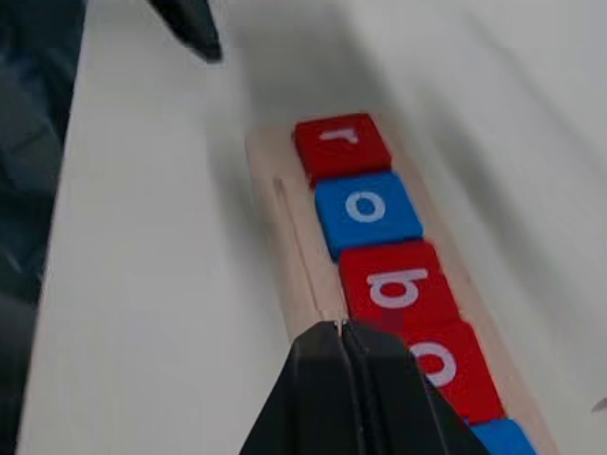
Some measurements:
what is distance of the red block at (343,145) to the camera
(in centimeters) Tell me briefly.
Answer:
The distance between the lens and the red block at (343,145) is 20 centimeters.
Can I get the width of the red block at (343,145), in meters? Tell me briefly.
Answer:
A grasp on the red block at (343,145) requires a jaw opening of about 0.03 meters.
